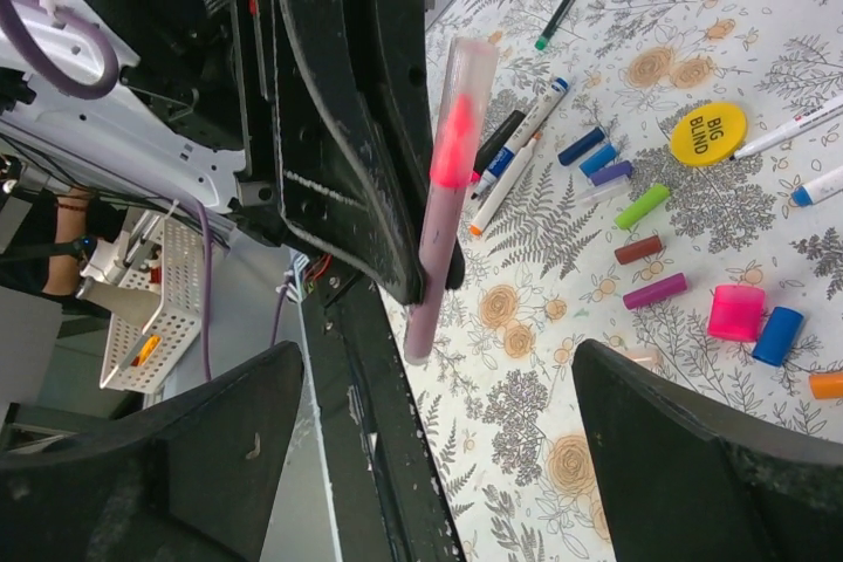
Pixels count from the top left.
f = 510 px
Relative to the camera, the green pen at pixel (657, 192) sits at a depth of 361mm.
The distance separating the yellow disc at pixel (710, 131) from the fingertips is 309mm.
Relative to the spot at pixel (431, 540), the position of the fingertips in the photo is higher.
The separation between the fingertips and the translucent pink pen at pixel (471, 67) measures 77mm.
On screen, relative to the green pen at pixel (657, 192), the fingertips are lower.
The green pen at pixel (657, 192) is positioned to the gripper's right.
